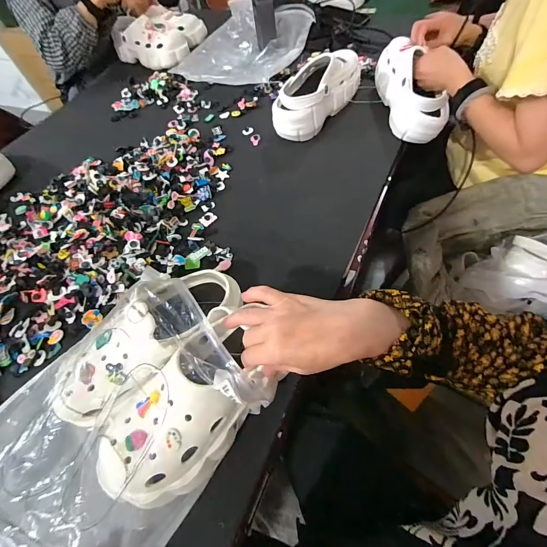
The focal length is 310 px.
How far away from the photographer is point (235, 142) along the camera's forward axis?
2.366ft

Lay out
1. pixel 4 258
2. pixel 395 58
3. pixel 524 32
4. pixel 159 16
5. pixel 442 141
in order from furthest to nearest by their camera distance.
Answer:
pixel 159 16 → pixel 442 141 → pixel 395 58 → pixel 4 258 → pixel 524 32

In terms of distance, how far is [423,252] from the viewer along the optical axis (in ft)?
2.07

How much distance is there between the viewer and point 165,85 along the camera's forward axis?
885mm

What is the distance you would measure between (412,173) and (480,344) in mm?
788

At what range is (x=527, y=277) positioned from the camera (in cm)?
60.3

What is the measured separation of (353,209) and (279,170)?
18.1cm

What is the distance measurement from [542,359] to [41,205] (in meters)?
0.88

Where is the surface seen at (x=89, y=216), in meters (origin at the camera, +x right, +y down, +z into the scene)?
(-0.370, -0.115, 0.617)

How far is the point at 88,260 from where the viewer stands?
1.811 ft

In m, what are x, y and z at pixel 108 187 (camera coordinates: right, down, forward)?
(-0.351, -0.184, 0.651)

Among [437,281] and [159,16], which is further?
[159,16]

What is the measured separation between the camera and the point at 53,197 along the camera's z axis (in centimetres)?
67.8

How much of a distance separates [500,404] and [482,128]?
1.684ft

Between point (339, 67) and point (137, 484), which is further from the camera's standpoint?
point (339, 67)

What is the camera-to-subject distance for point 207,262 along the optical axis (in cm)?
53.6

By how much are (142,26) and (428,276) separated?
109.3 cm

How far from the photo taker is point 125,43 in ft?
3.22

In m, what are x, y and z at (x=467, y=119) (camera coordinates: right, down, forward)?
(0.371, -0.295, 0.586)

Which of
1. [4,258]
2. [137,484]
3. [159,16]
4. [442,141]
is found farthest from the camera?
[159,16]

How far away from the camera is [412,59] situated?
0.62 metres

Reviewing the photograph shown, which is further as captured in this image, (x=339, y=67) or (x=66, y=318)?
(x=339, y=67)

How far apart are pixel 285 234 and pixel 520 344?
37.3 cm
